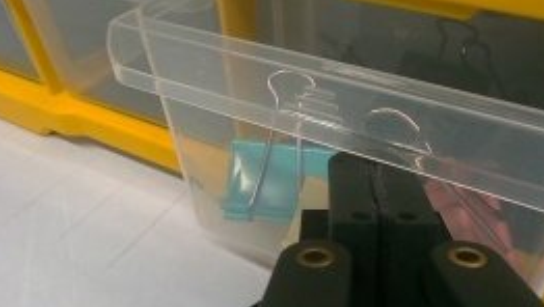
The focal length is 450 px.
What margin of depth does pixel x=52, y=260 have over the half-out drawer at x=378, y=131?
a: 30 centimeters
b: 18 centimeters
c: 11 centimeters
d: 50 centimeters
c
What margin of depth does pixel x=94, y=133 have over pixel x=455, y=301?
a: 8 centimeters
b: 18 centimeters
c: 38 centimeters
b
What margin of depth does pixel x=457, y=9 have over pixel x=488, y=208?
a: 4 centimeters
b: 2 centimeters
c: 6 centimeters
b
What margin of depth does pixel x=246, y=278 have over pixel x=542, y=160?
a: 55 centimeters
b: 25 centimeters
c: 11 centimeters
c
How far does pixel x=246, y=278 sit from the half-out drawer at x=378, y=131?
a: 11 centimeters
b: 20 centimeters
a
